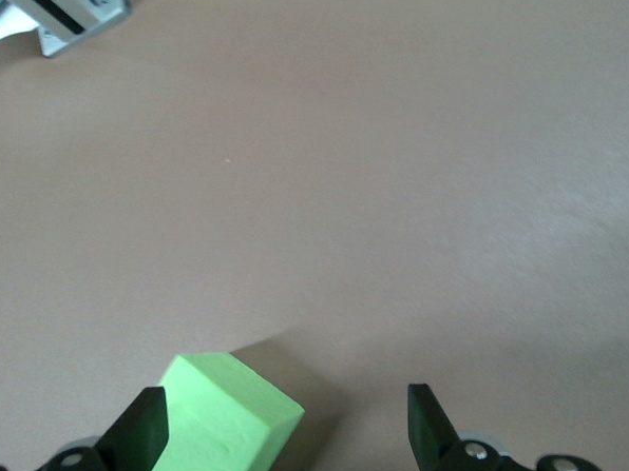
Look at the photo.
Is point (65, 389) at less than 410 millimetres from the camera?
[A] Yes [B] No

A

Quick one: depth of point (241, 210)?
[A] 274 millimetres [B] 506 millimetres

A

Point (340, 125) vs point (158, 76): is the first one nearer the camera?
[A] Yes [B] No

A

